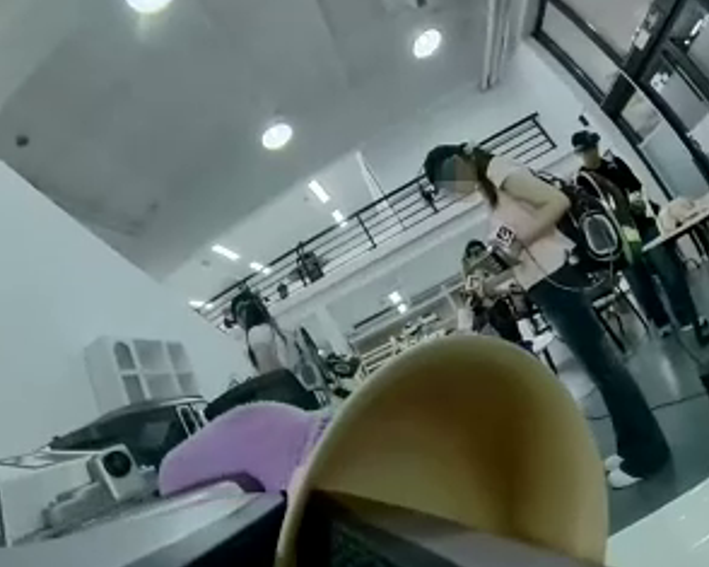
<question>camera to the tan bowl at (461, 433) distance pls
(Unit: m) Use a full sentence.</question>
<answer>The range from the camera to the tan bowl at (461, 433) is 0.13 meters.</answer>
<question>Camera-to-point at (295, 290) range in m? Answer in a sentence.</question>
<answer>The distance from the camera to the point at (295, 290) comes out to 6.64 meters.</answer>
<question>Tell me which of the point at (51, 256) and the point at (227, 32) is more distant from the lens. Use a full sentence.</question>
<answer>Checking the point at (51, 256) against the point at (227, 32), the farther from the camera turns out to be the point at (227, 32).</answer>
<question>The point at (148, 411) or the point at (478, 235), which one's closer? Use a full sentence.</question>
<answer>From the camera's viewpoint, the closer of the point at (478, 235) and the point at (148, 411) is the point at (148, 411).</answer>
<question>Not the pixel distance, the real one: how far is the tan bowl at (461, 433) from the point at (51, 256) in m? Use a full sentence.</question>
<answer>The distance separating the tan bowl at (461, 433) and the point at (51, 256) is roughly 3.47 meters.</answer>
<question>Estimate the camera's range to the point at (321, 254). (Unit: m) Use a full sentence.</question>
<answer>The estimated depth of the point at (321, 254) from the camera is 6.82 meters.</answer>
